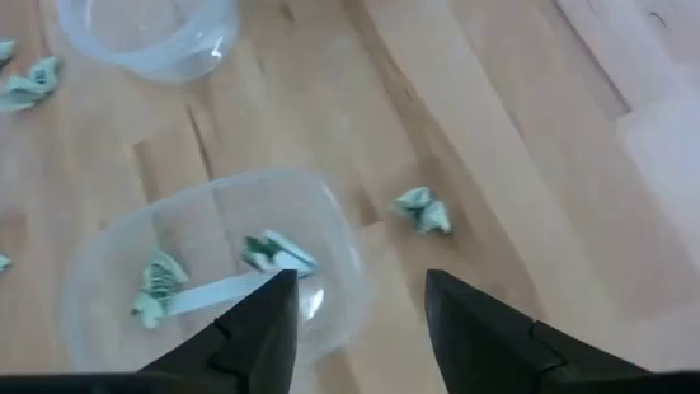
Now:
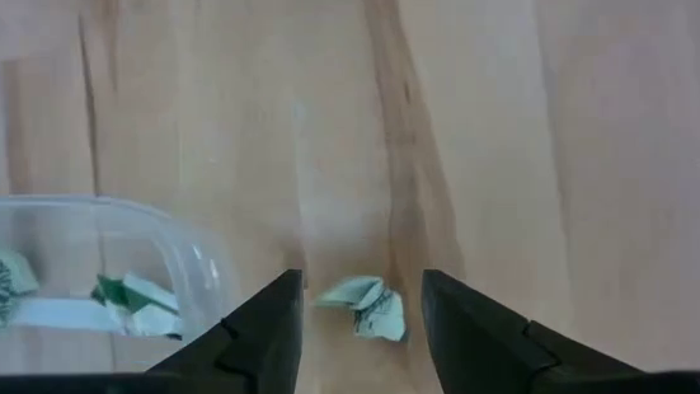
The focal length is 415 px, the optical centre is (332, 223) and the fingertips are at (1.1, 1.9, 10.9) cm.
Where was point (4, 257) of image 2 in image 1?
[161, 261]
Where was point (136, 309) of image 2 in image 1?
[274, 254]
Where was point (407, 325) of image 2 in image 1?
[450, 221]
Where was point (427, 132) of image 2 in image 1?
[426, 111]
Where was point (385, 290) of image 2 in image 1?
[431, 197]
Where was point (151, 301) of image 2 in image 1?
[283, 248]
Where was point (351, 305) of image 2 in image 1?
[412, 209]
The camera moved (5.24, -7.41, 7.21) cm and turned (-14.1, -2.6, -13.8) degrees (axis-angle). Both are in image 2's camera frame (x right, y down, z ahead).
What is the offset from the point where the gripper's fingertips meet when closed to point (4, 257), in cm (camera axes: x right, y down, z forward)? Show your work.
In image 1: (161, 261)
Lens distortion: small
Corrected for the turn = (161, 261) rotated by (14.1, 2.6, 13.8) degrees = (188, 119)
Shift in x = 188 - 4 = 184 px
Pixels from centre = 188 - 332 = -144 px
Depth = (focal length * move right - pixels from centre * move ahead) / shift = (415 * 5.24 - (-144) * 7.21) / 184 = (2174.6 - (-1038.24)) / 184 = 3212.84 / 184 = 17.5 cm
Right of the camera ~ -14.0 cm
Down from the camera ~ 1.4 cm
From the fingertips = (right, down, depth) - fingertips = (-14.0, 1.4, 17.5) - (1.1, 1.9, 10.9) = (-15.1, -0.5, 6.6) cm
Would the fingertips close on that exact spot? no
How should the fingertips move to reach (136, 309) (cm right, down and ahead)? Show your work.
In image 1: (274, 254)
Lens distortion: small
Corrected for the turn = (274, 254) rotated by (14.1, 2.6, 13.8) degrees = (299, 139)
Shift in y = 139 - 309 = -170 px
Pixels from centre = 139 - 223 = -84 px
Depth = (focal length * move down - pixels from centre * move ahead) / shift = (415 * (-7.41) - (-84) * 7.21) / (-170) = (-3075.15 - (-605.64)) / (-170) = -2469.51 / (-170) = 14.5 cm
Right of the camera = (x - centre x) * depth / focal length = (136 - 332) * 14.5 / 415 = -6.8 cm
Down from the camera = (y - centre y) * depth / focal length = (309 - 223) * 14.5 / 415 = 3.0 cm
From the fingertips = (right, down, depth) - fingertips = (-6.8, 3.0, 14.5) - (1.1, 1.9, 10.9) = (-7.9, 1.1, 3.6) cm
Would the fingertips close on that exact spot? no
